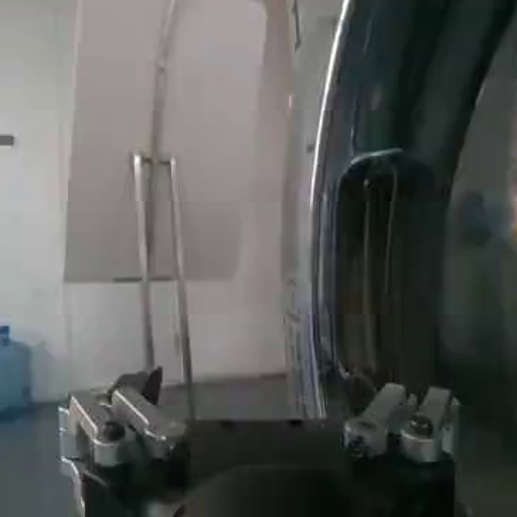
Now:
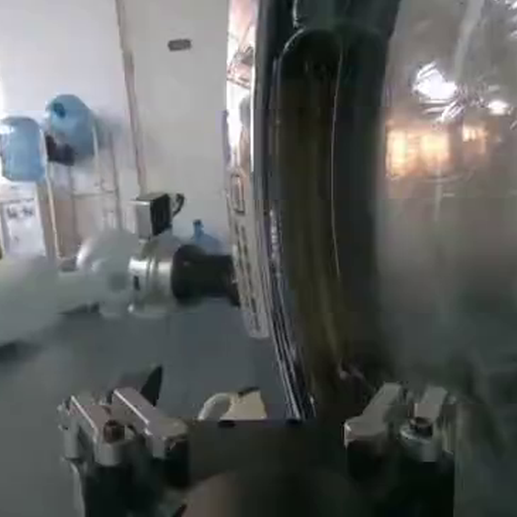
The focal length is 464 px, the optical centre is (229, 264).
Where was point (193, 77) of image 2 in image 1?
[13, 174]
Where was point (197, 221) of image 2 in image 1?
[4, 327]
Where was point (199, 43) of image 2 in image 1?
[25, 141]
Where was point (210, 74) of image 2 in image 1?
[40, 173]
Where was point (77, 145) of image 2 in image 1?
out of view
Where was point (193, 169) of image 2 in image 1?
[4, 269]
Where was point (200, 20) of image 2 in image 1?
[27, 120]
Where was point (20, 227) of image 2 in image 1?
out of view
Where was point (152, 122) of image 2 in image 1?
out of view
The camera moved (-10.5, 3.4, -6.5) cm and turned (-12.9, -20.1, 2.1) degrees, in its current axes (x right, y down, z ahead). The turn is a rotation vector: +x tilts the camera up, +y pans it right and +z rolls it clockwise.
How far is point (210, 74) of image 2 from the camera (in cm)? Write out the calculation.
Same point in image 1: (40, 173)
Lens distortion: small
Corrected for the turn = (40, 173) rotated by (12.9, 20.1, -2.1) degrees = (201, 73)
Shift in x = 201 - 210 = -9 px, too small to triangulate
Estimated depth ~ 309.7 cm
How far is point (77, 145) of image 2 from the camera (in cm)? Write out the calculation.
Same point in image 1: out of view, so can't triangulate
Estimated depth ~ 302.5 cm
